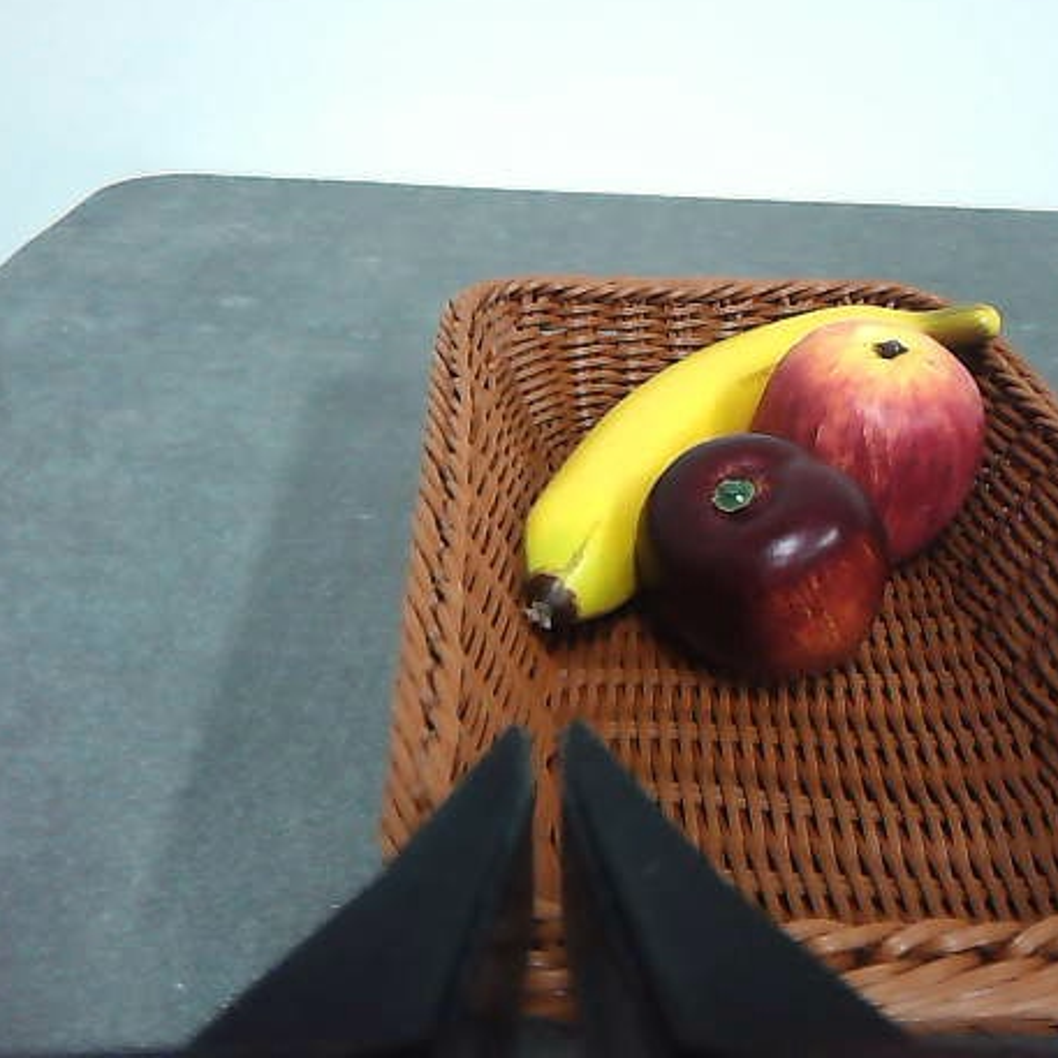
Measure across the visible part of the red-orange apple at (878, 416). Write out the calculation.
Actual span ~ 6.9 cm
Endpoints: (799, 343), (966, 497)
Span in pixels = sqrt((966 - 799)**2 + (497 - 343)**2) = 227 px
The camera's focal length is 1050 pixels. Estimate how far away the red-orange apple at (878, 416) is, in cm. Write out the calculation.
Depth = focal length * actual span / span in pixels = 1050 * 6.9 / 227 = 31.9 cm
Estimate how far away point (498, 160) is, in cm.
70.1
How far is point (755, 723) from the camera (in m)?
0.280
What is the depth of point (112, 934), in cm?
23.0
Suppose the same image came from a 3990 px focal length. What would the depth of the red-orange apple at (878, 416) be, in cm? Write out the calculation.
Depth = focal length * actual span / span in pixels = 3990 * 6.9 / 227 = 121.3 cm
